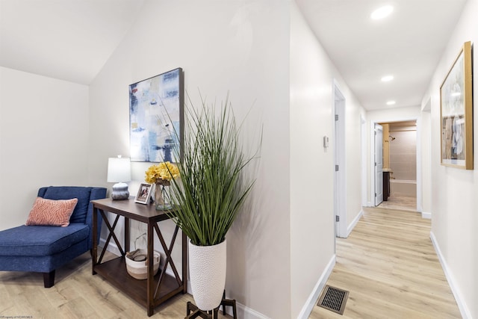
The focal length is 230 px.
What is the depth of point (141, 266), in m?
2.042
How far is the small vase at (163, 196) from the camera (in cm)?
188.1
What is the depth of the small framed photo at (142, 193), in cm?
216.8
